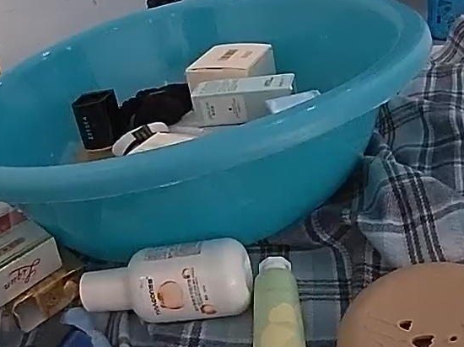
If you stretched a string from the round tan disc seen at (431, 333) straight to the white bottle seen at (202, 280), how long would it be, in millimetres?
Around 108 millimetres.
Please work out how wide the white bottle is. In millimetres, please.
38 millimetres wide.
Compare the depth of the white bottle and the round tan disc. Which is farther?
That's the white bottle.
